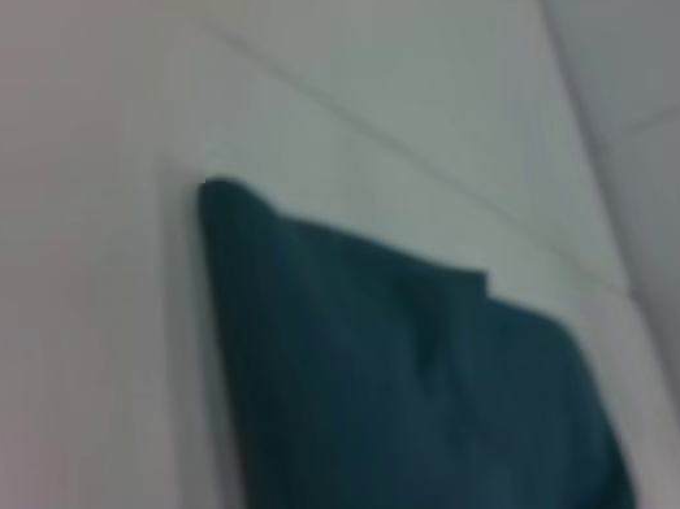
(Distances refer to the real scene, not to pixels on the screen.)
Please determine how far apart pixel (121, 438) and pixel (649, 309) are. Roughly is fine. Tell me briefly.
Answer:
distance from pixel (121, 438) to pixel (649, 309) is roughly 700mm
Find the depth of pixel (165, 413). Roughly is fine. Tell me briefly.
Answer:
Along the camera's viewing axis, pixel (165, 413) is 260mm out.
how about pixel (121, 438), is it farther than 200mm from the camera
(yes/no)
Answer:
Yes.
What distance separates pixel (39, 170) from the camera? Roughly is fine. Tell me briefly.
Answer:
The camera sees pixel (39, 170) at a depth of 256mm.
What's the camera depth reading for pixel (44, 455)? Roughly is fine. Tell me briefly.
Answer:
Pixel (44, 455) has a depth from the camera of 219mm.
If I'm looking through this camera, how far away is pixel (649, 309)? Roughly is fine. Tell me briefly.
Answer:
Pixel (649, 309) has a depth from the camera of 827mm.
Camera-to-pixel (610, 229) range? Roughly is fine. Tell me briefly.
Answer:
The distance between the lens and pixel (610, 229) is 859mm.
